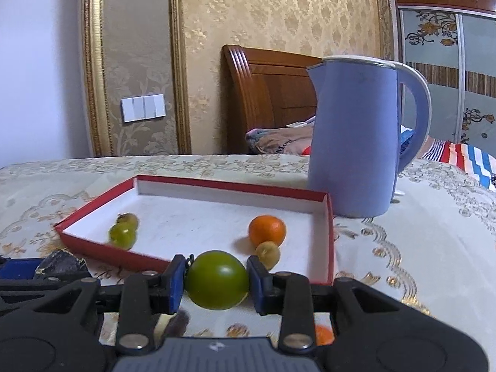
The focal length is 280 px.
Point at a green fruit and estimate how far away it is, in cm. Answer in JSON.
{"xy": [217, 280], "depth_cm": 12.3}
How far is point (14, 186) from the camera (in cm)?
57.2
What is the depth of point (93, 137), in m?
0.951
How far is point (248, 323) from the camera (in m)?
0.225
